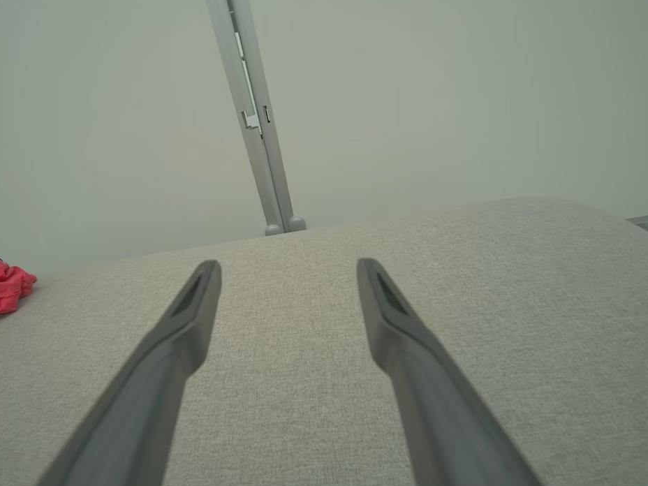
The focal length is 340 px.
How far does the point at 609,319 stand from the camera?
277mm

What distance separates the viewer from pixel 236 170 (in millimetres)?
724

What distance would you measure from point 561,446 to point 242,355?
0.211 metres

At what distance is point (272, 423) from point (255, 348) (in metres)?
0.068

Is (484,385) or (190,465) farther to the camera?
(484,385)

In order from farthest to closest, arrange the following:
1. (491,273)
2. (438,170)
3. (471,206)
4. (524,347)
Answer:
(438,170) → (471,206) → (491,273) → (524,347)

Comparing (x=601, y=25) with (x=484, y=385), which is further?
(x=601, y=25)

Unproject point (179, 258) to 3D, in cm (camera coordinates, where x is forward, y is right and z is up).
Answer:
(45.1, -19.9, -2.2)

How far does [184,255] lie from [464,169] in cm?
61.8

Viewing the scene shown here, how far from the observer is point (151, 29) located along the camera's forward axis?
22.99 inches

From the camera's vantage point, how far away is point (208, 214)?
764mm

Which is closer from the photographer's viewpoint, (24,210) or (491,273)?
(491,273)

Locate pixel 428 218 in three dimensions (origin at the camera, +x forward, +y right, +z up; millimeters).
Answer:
(456, 131, 31)

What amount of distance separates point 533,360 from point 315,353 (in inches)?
5.87

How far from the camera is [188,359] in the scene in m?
0.077

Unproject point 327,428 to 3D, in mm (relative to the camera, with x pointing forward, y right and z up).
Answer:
(219, 2, -118)

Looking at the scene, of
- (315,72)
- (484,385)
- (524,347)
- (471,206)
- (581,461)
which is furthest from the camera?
(315,72)

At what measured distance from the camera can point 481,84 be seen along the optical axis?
703 millimetres

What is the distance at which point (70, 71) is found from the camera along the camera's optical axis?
1.960 ft

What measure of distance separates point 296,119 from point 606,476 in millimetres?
665

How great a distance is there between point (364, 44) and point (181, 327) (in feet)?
2.294

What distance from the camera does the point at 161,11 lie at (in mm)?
573

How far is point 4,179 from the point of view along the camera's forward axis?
26.63 inches
